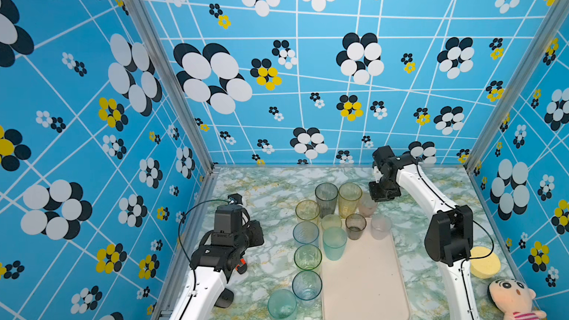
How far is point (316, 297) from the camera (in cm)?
73.7
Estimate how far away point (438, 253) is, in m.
0.630
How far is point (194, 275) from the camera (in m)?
0.512
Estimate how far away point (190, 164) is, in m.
1.130
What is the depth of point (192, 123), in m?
1.068
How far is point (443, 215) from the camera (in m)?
0.609
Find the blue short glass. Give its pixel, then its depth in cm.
(304, 232), 92.9 cm
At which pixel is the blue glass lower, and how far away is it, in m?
(306, 288), 0.860 m
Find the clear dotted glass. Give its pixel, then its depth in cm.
(380, 225), 100.9 cm
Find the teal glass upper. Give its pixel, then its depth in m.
(335, 240), 0.939 m
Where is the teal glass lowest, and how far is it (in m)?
(283, 305), 0.843 m
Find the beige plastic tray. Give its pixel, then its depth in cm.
(359, 288), 87.7 cm
